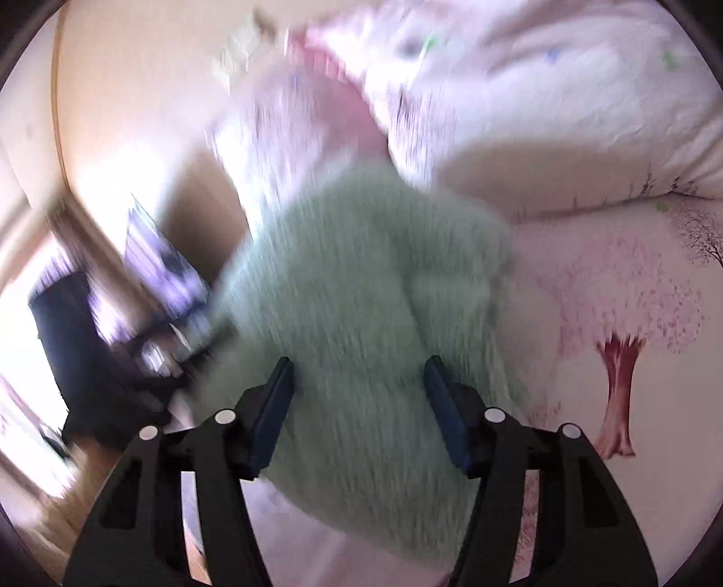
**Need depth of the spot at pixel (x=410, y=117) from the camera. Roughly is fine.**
247 mm.

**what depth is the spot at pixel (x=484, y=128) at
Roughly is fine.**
202 mm.

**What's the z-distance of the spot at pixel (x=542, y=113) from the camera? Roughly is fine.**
152 mm.

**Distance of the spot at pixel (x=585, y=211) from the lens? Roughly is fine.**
201 mm.

